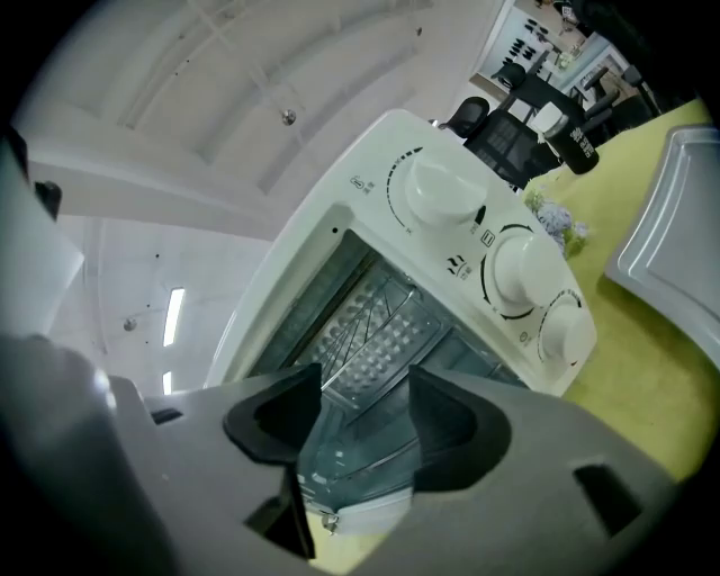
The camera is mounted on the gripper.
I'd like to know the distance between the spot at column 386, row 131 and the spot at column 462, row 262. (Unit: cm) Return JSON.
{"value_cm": 9}
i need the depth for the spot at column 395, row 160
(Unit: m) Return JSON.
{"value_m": 0.08}
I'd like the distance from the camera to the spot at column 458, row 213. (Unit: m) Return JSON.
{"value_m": 0.07}
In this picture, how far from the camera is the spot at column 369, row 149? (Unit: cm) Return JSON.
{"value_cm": 8}
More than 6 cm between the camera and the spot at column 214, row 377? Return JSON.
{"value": true}
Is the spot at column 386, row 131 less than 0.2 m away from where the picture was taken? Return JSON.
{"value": true}
